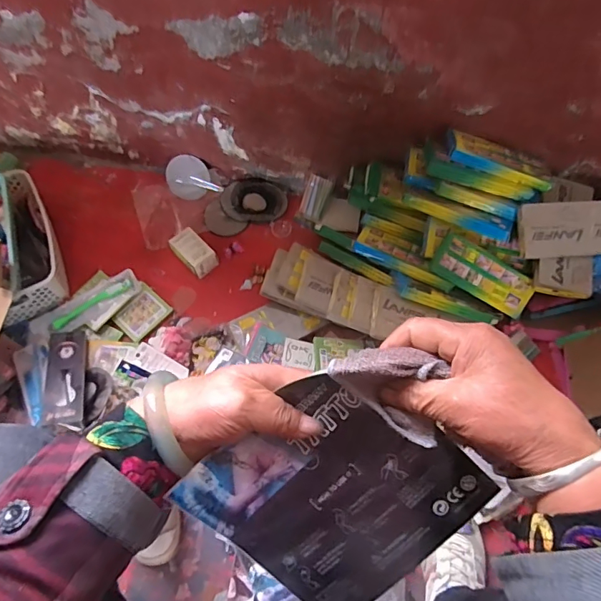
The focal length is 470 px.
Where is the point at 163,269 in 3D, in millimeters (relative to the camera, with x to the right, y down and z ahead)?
(-272, -62, 926)

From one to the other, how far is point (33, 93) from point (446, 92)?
0.753m

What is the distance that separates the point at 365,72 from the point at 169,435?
63.7 centimetres

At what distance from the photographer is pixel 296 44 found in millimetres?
699

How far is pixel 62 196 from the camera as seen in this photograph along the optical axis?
1.022m

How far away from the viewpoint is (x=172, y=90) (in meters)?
0.826

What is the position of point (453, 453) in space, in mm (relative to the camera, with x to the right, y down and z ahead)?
(106, 106, 323)

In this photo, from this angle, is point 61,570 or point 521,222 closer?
point 61,570

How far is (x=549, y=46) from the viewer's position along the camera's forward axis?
634 mm

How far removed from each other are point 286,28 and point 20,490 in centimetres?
66.3

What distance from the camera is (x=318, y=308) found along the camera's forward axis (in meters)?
0.809

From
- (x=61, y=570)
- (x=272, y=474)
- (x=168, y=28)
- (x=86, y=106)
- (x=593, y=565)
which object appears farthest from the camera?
(x=86, y=106)

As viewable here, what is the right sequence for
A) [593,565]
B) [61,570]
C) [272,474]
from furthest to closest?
[272,474] → [61,570] → [593,565]

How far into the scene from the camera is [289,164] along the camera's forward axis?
3.084 feet

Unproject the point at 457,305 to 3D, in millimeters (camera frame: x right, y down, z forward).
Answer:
(274, 8, 814)

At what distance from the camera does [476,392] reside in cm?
26.2

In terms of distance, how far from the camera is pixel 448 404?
26.8 centimetres

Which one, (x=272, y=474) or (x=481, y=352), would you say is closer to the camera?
(x=481, y=352)

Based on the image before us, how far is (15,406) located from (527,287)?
35.08 inches

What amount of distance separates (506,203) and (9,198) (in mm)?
902

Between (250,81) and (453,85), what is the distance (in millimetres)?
326

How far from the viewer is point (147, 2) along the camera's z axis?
2.211ft

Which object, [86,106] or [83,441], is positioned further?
[86,106]
